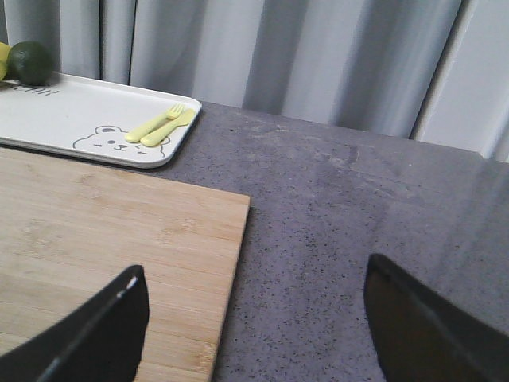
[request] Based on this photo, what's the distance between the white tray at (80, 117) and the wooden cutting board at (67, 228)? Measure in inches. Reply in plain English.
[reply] The straight-line distance between the white tray at (80, 117) and the wooden cutting board at (67, 228) is 11.5 inches.
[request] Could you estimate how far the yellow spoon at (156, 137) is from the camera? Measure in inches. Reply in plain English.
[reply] Measured from the camera, the yellow spoon at (156, 137) is 22.0 inches away.
